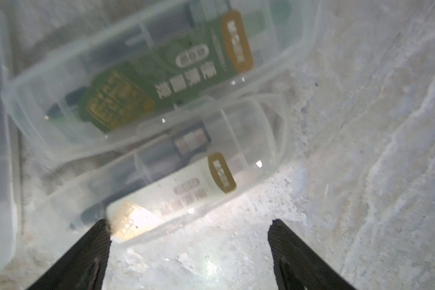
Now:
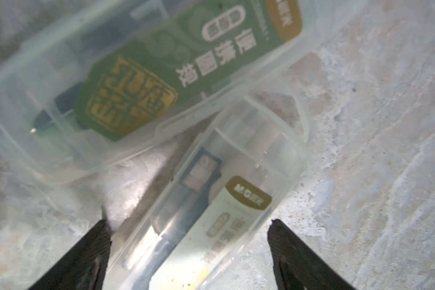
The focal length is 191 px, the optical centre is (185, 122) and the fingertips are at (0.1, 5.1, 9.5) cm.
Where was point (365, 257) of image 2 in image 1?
[351, 245]
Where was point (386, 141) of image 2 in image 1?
[355, 130]
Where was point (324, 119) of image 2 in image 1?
[291, 111]
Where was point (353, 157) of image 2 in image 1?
[324, 146]
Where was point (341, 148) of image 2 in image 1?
[311, 138]
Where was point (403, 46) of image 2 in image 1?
[358, 44]
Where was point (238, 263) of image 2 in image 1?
[225, 244]
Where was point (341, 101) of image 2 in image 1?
[305, 95]
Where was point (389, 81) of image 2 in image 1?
[349, 76]
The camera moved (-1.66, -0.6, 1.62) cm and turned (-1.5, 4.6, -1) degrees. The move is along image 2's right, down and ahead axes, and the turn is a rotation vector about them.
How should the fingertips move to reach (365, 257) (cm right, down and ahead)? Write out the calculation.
In image 1: (351, 245)
Lens distortion: small
Corrected for the turn = (351, 245) rotated by (1.5, -4.6, 1) degrees = (322, 233)
Parallax in x = 322 - 365 = -43 px
Pixels from centre = 322 - 185 = 137 px
Depth = (focal length * move right - pixels from centre * move ahead) / parallax = (191 * (-1.66) - 137 * 1.62) / (-43) = (-317.06 - 221.94) / (-43) = -539 / (-43) = 12.5 cm
Right of the camera ~ 11.9 cm
Down from the camera ~ 8.3 cm
Offset = (right, down, depth) - fingertips = (11.9, 8.3, 12.5) - (0.1, 5.1, 9.5) = (11.8, 3.2, 3.0) cm
Between the fingers? no
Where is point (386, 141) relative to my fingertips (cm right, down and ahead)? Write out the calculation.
In image 1: (355, 130)
Lens distortion: small
Corrected for the turn = (355, 130) rotated by (1.5, -4.6, 1) degrees = (329, 127)
Parallax in x = 329 - 386 = -57 px
Pixels from centre = 329 - 185 = 144 px
Depth = (focal length * move right - pixels from centre * move ahead) / parallax = (191 * (-1.66) - 144 * 1.62) / (-57) = (-317.06 - 233.28) / (-57) = -550.34 / (-57) = 9.7 cm
Right of the camera = (x - centre x) * depth / focal length = (386 - 185) * 9.7 / 191 = 10.2 cm
Down from the camera = (y - centre y) * depth / focal length = (141 - 122) * 9.7 / 191 = 1.0 cm
Offset = (right, down, depth) - fingertips = (10.2, 1.0, 9.7) - (0.1, 5.1, 9.5) = (10.1, -4.1, 0.2) cm
Between the fingers? no
